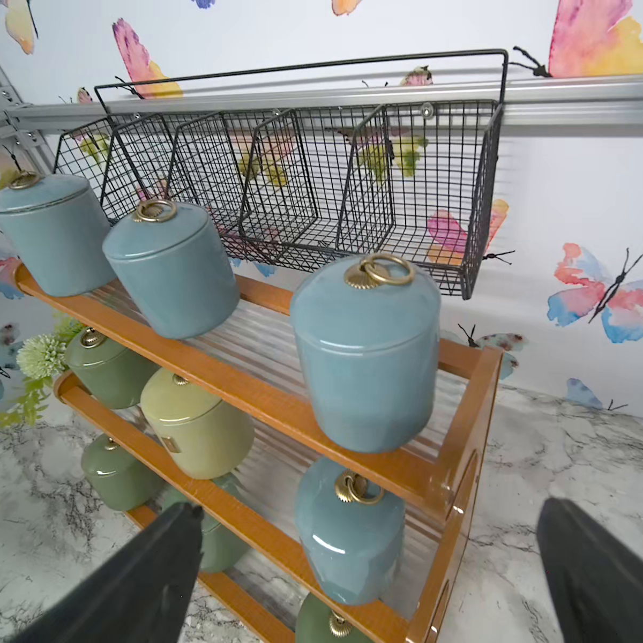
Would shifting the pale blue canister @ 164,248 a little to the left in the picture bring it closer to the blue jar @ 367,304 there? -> no
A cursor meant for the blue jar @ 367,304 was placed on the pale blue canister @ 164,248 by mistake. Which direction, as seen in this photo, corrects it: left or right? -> right
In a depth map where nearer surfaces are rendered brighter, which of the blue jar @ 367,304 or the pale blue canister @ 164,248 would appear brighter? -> the blue jar
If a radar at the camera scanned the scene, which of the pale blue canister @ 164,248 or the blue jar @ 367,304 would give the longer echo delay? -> the pale blue canister
